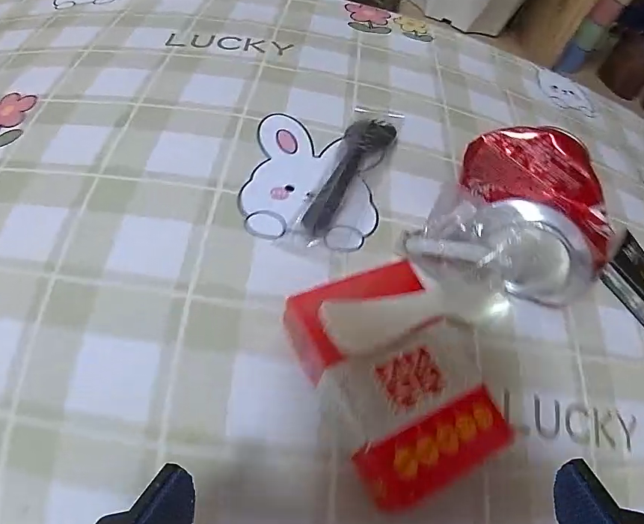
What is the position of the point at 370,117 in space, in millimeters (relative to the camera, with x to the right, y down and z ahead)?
(29, -93, 285)

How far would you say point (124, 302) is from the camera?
18.3 cm

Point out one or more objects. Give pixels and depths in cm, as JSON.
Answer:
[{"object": "small black box", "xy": [642, 282], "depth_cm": 23.4}, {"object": "bagged black plastic fork", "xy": [344, 181], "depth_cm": 23.7}, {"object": "crushed red can", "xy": [523, 219], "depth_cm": 18.8}, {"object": "checked tablecloth", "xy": [0, 300], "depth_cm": 17.0}]

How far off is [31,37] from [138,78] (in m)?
0.137

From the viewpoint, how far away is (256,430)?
0.538ft

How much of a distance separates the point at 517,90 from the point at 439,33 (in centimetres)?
9.2

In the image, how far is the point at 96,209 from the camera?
8.11 inches

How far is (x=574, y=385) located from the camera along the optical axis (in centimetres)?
20.3

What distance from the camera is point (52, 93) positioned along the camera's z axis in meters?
0.249

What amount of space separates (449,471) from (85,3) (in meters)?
0.439

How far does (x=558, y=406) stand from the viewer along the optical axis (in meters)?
0.195

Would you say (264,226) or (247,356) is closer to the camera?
(247,356)

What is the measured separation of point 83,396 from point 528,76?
1.428 feet

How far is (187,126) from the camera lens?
248 mm

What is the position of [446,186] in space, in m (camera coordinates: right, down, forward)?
(0.072, -0.046, 0.263)

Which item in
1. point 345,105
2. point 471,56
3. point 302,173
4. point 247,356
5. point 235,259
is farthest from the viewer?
point 471,56

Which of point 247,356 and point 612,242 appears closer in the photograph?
point 247,356

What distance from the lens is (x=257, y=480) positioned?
153 mm
